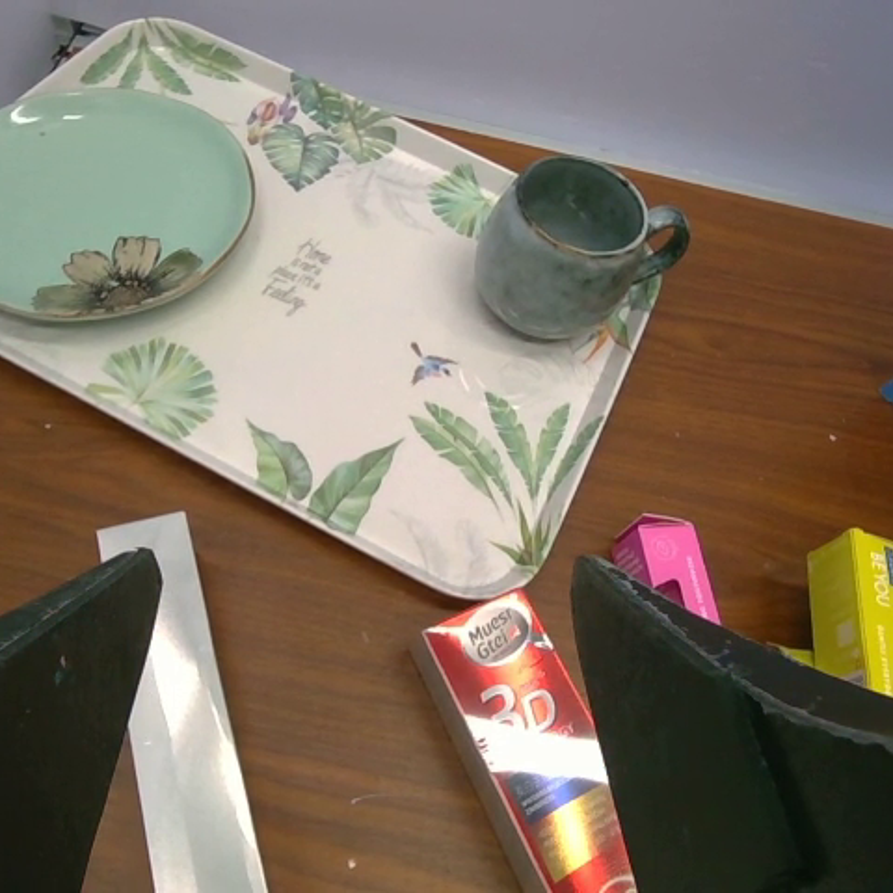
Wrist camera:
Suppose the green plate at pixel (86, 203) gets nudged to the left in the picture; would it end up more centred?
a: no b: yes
a
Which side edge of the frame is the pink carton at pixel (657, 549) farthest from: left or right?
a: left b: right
a
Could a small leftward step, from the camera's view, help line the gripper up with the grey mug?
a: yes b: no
b
